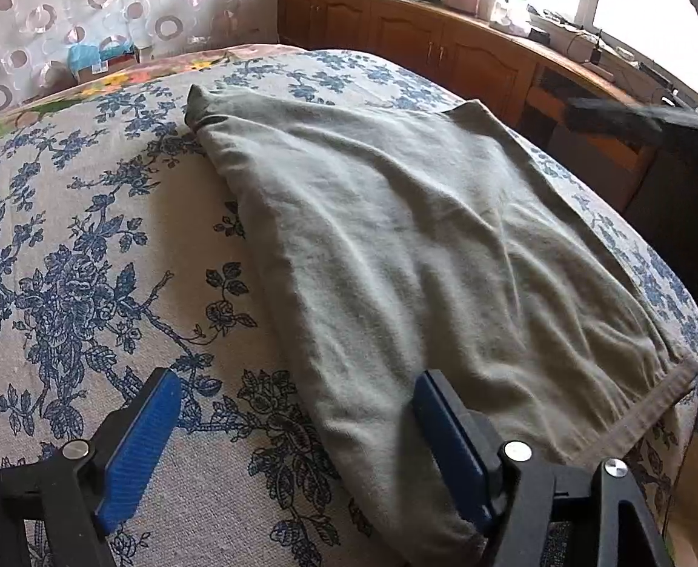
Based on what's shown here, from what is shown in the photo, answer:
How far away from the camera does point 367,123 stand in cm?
21.7

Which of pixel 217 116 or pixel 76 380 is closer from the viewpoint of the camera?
pixel 76 380

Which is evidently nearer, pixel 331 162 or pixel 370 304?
pixel 370 304

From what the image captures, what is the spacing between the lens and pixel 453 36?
3.471ft

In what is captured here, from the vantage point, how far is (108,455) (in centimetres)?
6.2

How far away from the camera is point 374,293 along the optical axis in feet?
0.438

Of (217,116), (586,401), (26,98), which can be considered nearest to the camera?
(586,401)

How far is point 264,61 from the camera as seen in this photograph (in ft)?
1.017

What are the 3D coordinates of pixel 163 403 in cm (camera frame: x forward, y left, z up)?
(9.0, 5.0, -3.3)

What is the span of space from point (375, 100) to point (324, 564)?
296 millimetres

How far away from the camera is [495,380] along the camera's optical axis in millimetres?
119

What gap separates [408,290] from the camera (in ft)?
0.459

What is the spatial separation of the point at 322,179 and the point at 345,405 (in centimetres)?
10.7

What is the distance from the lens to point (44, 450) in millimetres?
82

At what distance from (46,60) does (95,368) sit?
6.008 ft

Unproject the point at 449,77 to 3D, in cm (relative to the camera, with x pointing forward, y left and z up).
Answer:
(116.5, -38.4, 72.6)

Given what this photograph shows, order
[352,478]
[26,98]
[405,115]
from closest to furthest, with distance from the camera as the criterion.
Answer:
[352,478]
[405,115]
[26,98]

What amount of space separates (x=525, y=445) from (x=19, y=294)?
0.626 feet

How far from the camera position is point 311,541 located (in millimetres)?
87

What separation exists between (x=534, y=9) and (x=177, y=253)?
160.1cm

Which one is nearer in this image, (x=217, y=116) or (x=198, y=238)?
(x=198, y=238)

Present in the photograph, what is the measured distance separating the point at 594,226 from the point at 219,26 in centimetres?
190.9

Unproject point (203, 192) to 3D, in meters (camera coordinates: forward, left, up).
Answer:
(0.172, 0.071, 0.045)
